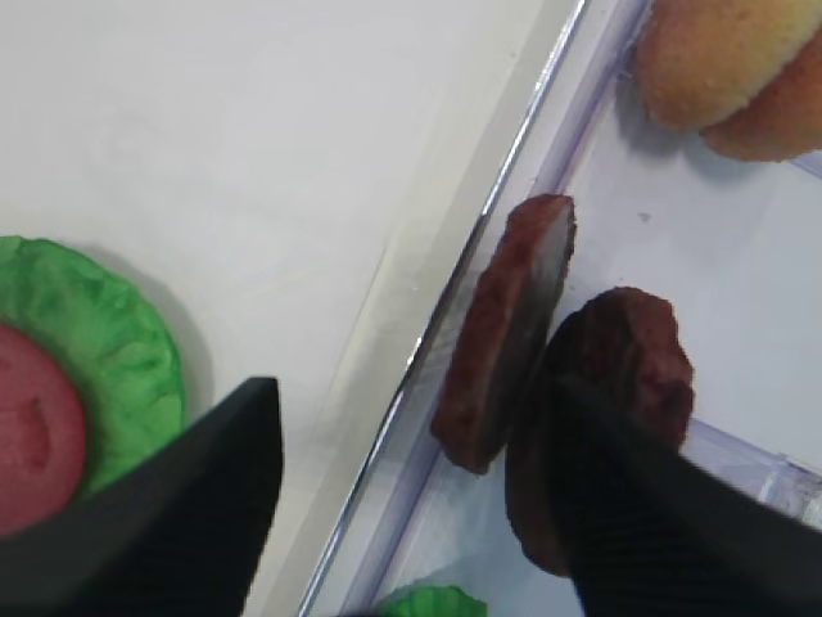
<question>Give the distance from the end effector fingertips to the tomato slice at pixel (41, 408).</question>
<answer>14.3 cm</answer>
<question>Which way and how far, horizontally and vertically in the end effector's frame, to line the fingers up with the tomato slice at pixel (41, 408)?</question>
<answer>11.8 cm left / 4.1 cm down</answer>
